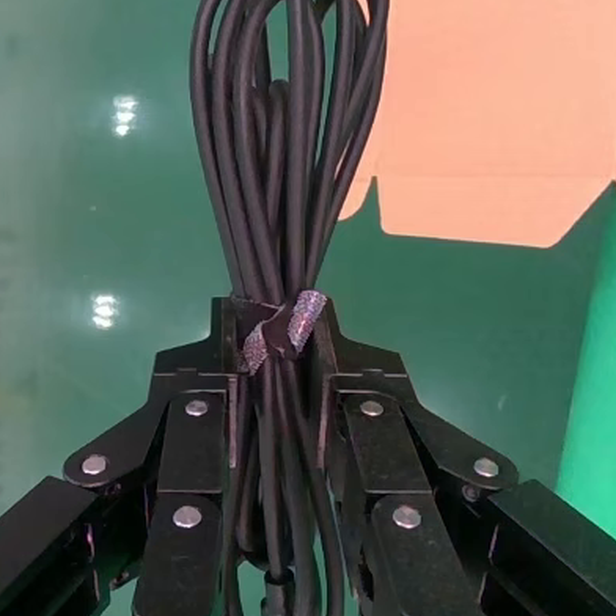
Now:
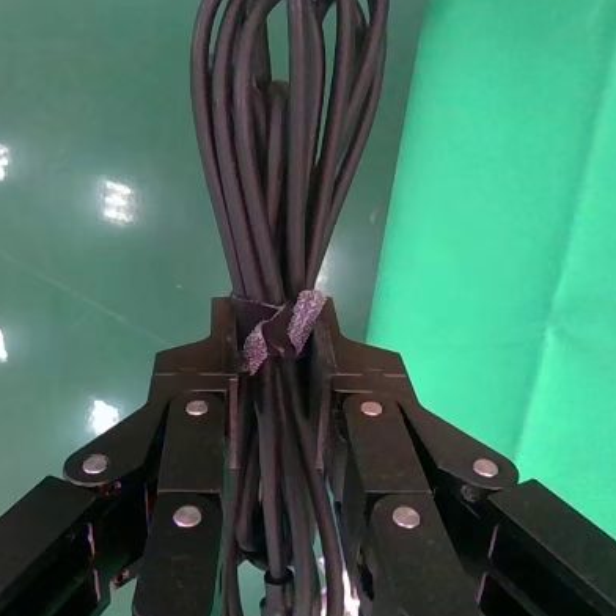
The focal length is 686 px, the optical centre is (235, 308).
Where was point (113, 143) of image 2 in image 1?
hidden
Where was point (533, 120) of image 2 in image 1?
out of view
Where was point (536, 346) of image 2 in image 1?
out of view
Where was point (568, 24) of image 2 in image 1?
out of view
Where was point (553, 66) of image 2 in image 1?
out of view
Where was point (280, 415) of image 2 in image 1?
moved
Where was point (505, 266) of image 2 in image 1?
out of view
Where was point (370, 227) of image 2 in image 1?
[542, 458]
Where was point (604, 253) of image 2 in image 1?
out of view
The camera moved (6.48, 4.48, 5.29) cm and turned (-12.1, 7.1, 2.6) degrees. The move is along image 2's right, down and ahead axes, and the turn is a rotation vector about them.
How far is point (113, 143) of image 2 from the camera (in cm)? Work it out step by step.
Same point in image 1: hidden, so can't triangulate
Depth by eye ~ 56.9 cm
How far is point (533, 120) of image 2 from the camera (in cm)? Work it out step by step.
Same point in image 1: out of view, so can't triangulate
Depth by eye ~ 36.4 cm
